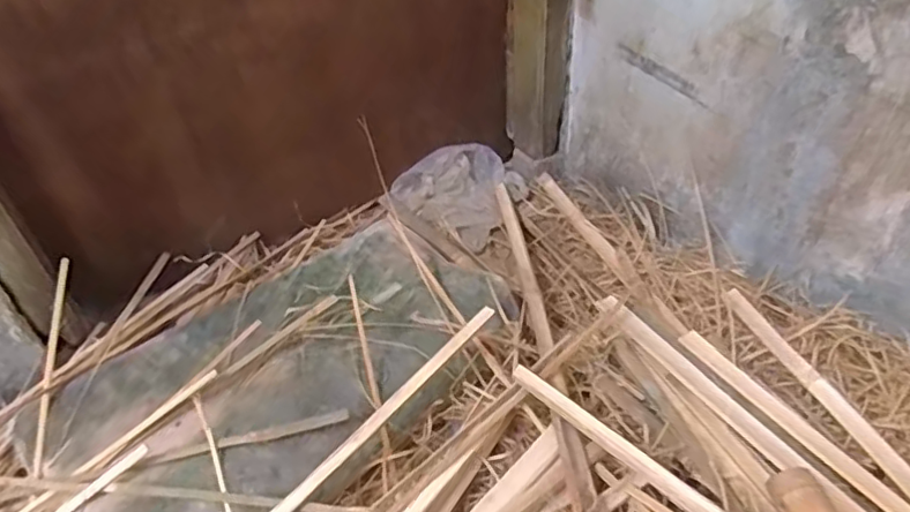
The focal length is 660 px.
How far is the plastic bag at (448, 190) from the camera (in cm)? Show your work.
Edges: (408, 169), (499, 224)
True span: about 19.6 cm
Apparent span = sqrt((499 - 408)^2 + (224 - 169)^2) = 106 px
Depth = focal length * true span / apparent span = 660 * 19.6 / 106 = 122.0 cm
